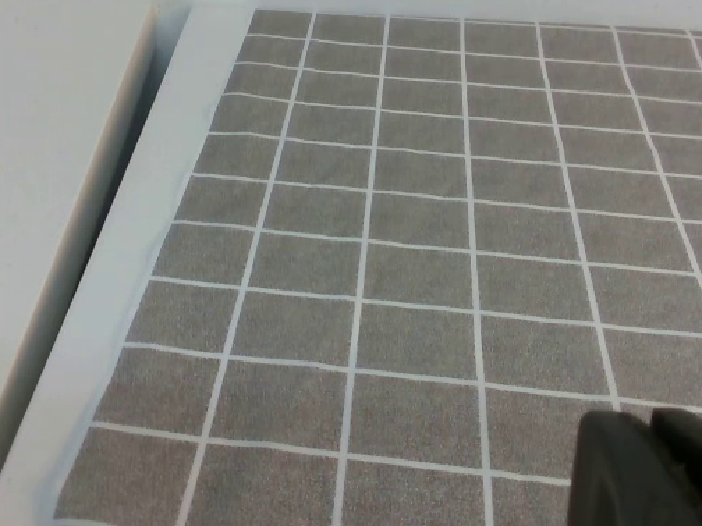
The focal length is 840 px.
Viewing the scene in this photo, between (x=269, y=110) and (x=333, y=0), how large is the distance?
14.1cm

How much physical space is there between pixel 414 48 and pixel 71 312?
1.000 ft

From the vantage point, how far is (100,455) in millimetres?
291

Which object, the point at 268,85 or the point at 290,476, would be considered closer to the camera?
the point at 290,476

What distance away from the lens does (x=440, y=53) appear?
547mm

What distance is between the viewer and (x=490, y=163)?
45.0 centimetres

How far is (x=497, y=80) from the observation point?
1.716 ft

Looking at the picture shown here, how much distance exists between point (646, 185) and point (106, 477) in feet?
1.000

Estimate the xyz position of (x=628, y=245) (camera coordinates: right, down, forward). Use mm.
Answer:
(130, -8, 403)

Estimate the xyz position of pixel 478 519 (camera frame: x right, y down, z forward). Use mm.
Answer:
(42, 85, 283)

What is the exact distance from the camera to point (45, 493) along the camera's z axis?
0.279 m

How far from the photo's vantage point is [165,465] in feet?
0.951

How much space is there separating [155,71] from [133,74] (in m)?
0.053

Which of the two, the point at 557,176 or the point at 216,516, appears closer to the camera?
the point at 216,516

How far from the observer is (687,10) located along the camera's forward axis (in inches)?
23.12

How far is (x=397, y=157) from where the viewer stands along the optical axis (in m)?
0.449

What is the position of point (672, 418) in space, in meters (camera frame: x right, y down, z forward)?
(0.040, 0.020, 0.109)

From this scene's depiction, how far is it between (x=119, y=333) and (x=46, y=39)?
274 mm

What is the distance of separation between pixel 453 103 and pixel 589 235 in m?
0.133

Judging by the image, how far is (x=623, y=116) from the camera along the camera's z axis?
0.497 meters

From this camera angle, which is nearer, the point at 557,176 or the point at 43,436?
the point at 43,436
